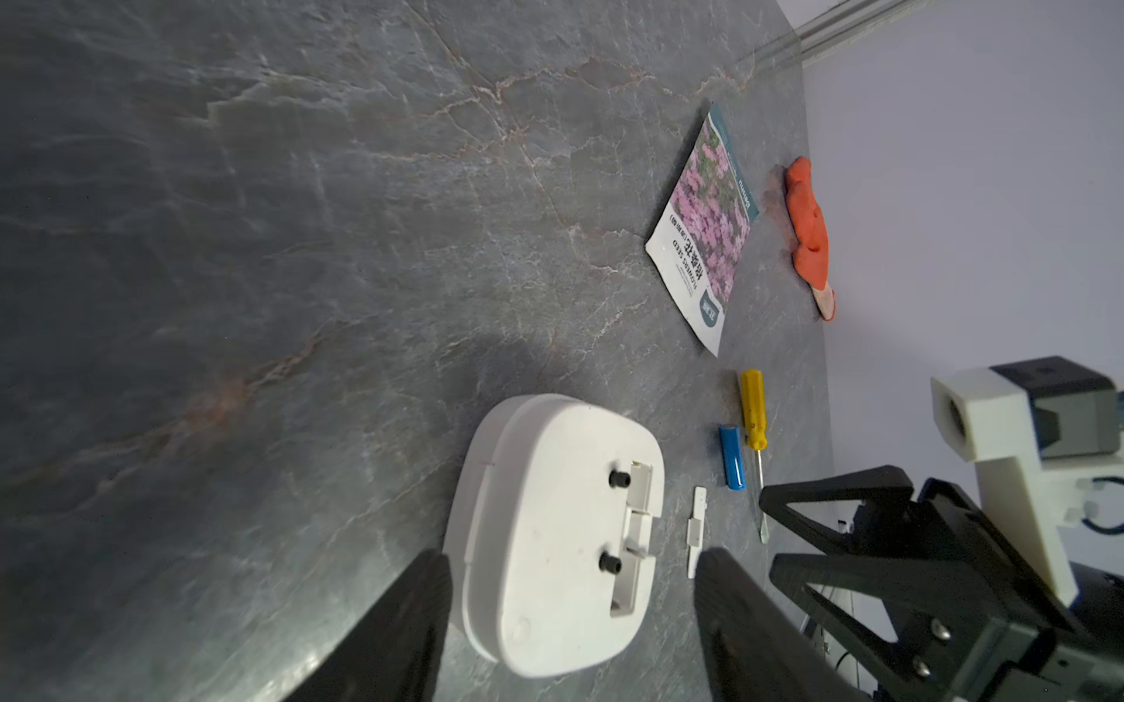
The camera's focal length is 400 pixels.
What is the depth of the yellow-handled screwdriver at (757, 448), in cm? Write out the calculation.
Physical size ≈ 16.1 cm
Opposite edges: (750, 370), (767, 542)
Size in pixels = √((767 − 750)² + (542 − 370)²) = 173 px
Distance = focal length × physical size ÷ size in pixels = 400 × 16.1 ÷ 173 = 37.2 cm
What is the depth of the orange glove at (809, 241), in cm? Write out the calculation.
Physical size ≈ 19.2 cm
Opposite edges: (800, 157), (817, 305)
Size in pixels = √((817 − 800)² + (305 − 157)²) = 149 px
Distance = focal length × physical size ÷ size in pixels = 400 × 19.2 ÷ 149 = 51.5 cm
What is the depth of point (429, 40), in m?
0.15
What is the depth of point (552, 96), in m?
0.20
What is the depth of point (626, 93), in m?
0.25
